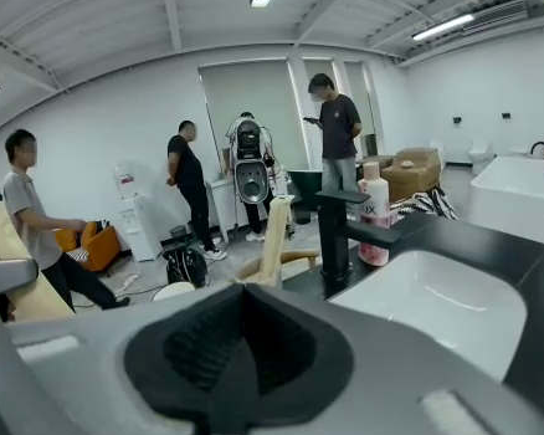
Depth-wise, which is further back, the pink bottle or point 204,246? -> point 204,246
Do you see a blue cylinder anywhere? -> Nope
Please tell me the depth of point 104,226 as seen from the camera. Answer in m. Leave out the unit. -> 2.12
